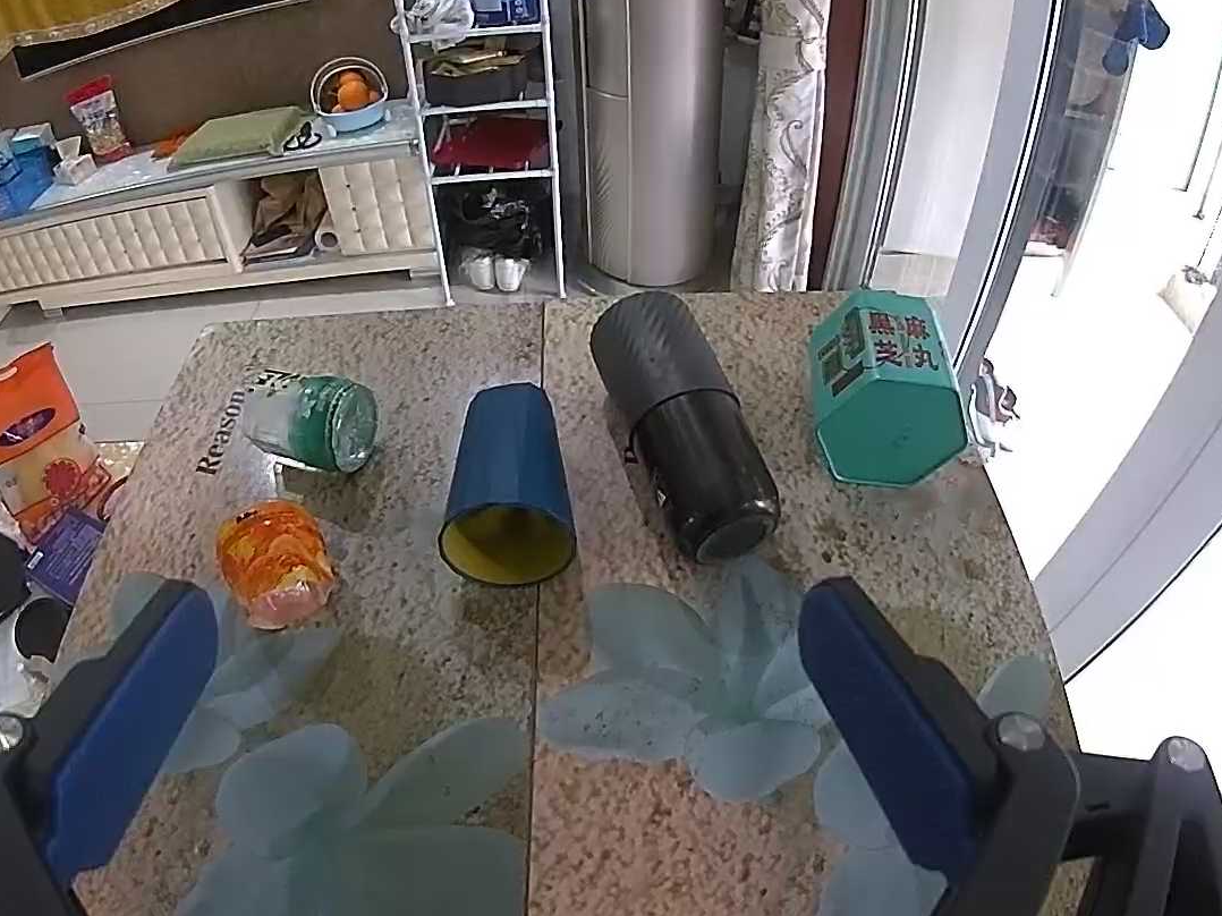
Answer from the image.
<question>If the blue cup near (507, 482) should be pushed toward the small orange packet near (277, 562), do the fingers go on its left or right side in the camera image?
A: right
B: left</question>
<answer>A: right</answer>
<question>Suppose a half-photo thumbnail must exclude the small orange packet near (277, 562). Which half, left or right, should it show?
A: left
B: right</question>
<answer>B: right</answer>
<question>If the photo were flipped vertically, which side would the teal box near (884, 399) be on, right or left?
A: left
B: right</question>
<answer>B: right</answer>
